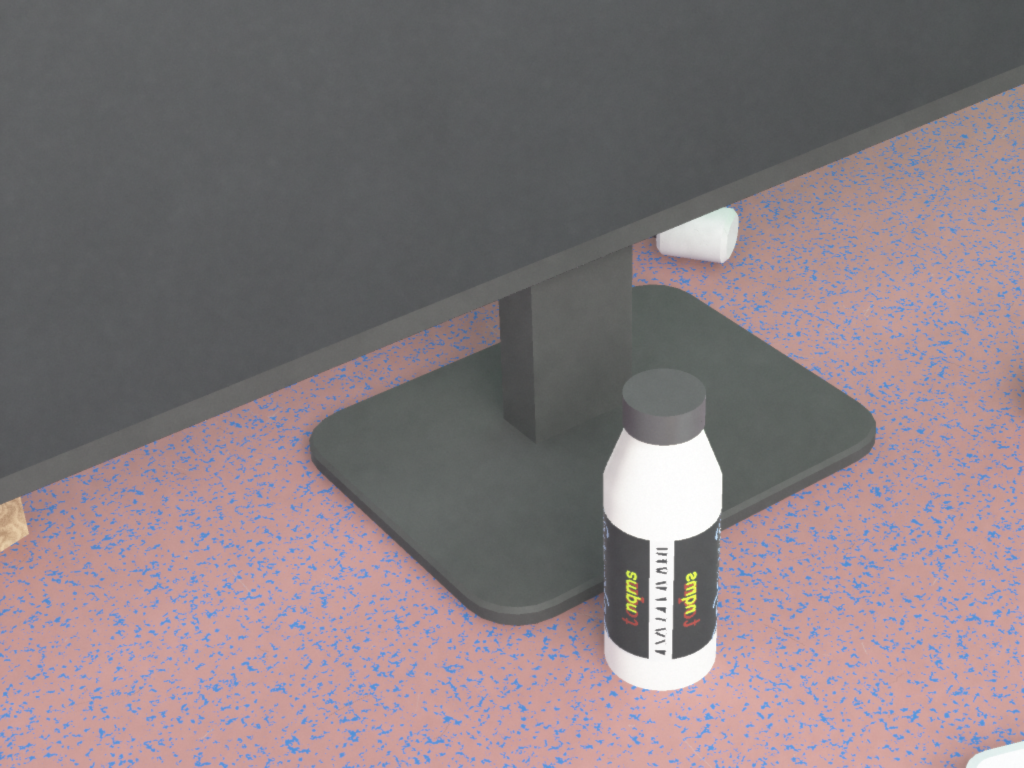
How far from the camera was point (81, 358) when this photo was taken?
0.68 m

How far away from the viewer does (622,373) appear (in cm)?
87.0

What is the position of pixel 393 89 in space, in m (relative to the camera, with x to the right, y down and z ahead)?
(-0.044, -0.109, 0.705)

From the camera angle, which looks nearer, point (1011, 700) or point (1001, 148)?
point (1011, 700)

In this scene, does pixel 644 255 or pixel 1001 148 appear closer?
pixel 644 255

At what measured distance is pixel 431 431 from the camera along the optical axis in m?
0.87

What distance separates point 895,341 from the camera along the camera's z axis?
0.93 m

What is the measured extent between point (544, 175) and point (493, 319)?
0.20 meters

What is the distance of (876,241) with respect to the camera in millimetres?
1011

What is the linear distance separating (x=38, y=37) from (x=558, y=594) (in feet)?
1.00

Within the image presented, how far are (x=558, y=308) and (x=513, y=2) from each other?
154 mm

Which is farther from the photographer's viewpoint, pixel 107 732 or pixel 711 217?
pixel 711 217

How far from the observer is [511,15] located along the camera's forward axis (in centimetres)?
72.2

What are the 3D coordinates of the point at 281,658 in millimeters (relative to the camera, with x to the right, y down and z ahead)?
(-92, 110, 762)

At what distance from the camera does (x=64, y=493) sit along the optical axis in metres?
0.85

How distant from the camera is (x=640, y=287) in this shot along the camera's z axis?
963 mm

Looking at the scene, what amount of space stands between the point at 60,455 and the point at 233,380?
0.234 feet

